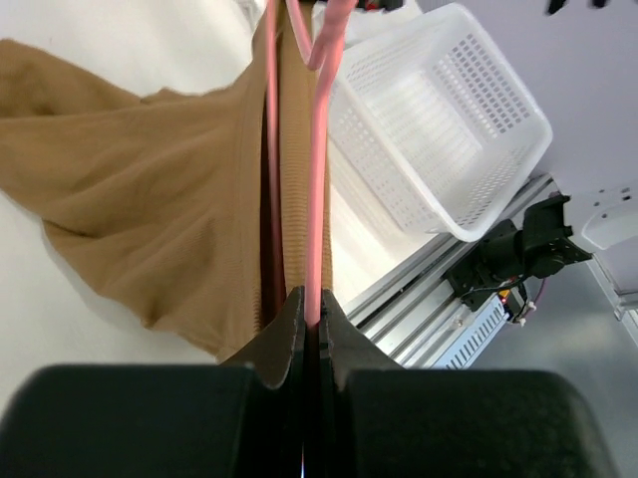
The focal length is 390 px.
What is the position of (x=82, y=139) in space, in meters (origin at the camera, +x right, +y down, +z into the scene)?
(-0.203, -0.088, 0.328)

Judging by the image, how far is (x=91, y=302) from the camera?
332mm

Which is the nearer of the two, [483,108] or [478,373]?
[478,373]

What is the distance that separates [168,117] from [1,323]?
21.6 cm

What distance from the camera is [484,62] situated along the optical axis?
61.6 centimetres

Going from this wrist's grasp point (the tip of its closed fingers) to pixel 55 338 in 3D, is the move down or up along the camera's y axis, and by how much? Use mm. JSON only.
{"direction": "down", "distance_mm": 59}

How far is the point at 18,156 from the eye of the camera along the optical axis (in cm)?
30.6

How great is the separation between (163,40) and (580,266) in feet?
2.58

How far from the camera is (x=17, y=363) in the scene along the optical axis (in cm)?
29.6

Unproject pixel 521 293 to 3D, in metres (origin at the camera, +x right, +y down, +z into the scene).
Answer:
(0.321, 0.081, 0.615)

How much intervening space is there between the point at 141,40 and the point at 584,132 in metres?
0.74

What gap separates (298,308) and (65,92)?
0.35 metres

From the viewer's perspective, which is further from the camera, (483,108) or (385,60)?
(483,108)

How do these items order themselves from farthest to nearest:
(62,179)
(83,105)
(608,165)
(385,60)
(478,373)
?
1. (608,165)
2. (385,60)
3. (83,105)
4. (62,179)
5. (478,373)

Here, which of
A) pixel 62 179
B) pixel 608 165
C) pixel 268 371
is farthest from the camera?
pixel 608 165

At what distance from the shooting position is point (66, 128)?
326 millimetres

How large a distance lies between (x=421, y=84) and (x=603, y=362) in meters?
0.58

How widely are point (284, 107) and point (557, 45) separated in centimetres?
71.3

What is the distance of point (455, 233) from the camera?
1.415 ft

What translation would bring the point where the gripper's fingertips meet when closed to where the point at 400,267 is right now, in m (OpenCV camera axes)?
(0.107, 0.014, 0.365)

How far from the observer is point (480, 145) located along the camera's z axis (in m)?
0.68

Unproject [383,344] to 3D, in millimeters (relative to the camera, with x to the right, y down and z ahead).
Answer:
(14, 23, 88)

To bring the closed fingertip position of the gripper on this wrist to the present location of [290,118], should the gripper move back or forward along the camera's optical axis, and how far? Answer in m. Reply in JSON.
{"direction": "forward", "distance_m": 0.038}

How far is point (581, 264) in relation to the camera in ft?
2.41

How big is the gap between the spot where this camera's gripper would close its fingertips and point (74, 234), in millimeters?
273

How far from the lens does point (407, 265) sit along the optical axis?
1.712 feet
